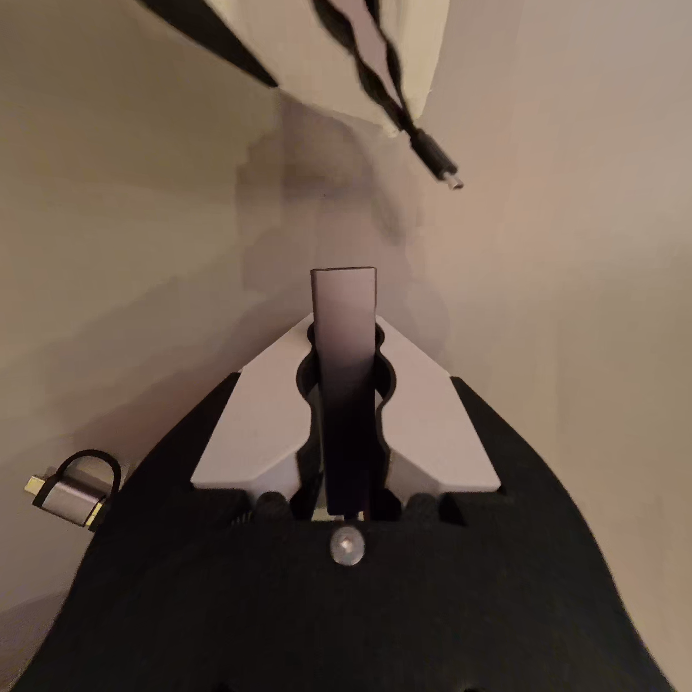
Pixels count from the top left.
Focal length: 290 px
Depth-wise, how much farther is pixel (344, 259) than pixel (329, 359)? 5.3 cm
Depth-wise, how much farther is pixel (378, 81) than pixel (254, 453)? 4.1 cm
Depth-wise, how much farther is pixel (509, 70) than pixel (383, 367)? 5.9 cm
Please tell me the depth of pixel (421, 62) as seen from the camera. 9.9 cm
